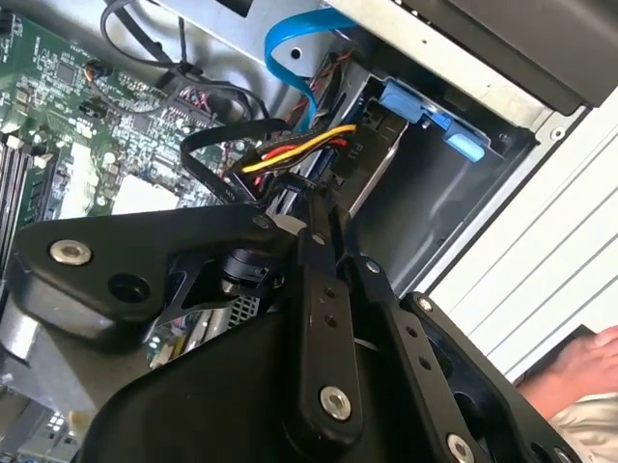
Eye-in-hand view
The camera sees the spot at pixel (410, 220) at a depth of 0.215 m.
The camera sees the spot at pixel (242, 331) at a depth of 0.080 m.
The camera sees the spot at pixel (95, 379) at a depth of 0.063 m.
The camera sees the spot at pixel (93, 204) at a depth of 0.318 m.
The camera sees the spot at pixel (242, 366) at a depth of 0.072 m.
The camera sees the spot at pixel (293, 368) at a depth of 0.070 m.
